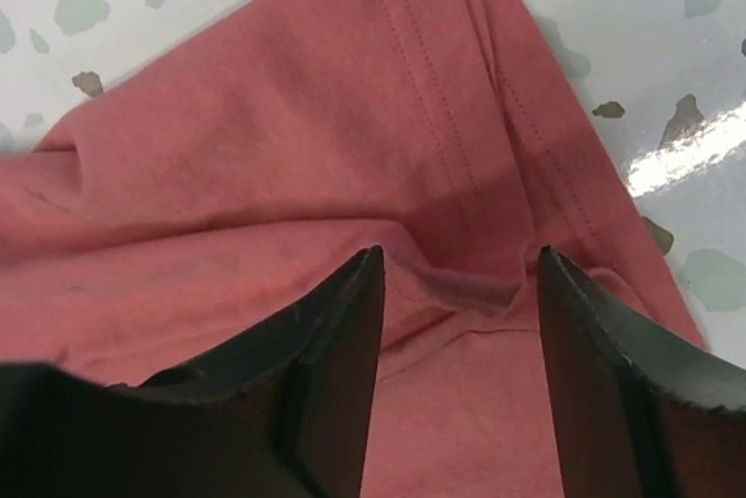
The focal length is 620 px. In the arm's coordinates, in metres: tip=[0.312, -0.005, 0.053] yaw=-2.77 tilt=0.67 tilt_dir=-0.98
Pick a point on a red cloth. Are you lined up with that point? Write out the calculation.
Red cloth: pixel (384, 102)
Going straight down, the gripper lands at: (482, 221)
Offset right in the picture ≈ -0.029 m
Offset up in the picture ≈ 0.036 m
Picture right, in the arm's axes = (cos(yaw), sin(yaw)) = (cos(-2.77), sin(-2.77)) = (-0.932, -0.363)
Picture up, in the arm's axes = (-sin(yaw), cos(yaw)) = (0.363, -0.932)
Move = offset right · picture right + offset up · picture up = -0.029 · (-0.932, -0.363) + 0.036 · (0.363, -0.932) = (0.040, -0.023) m
Goal = tip + move = (0.312, -0.005) + (0.040, -0.023) = (0.352, -0.028) m
Distance to move = √(0.040² + (-0.023)²) = 0.046 m
Lined up (within 0.02 m)? 0.046 ≥ 0.02, so no
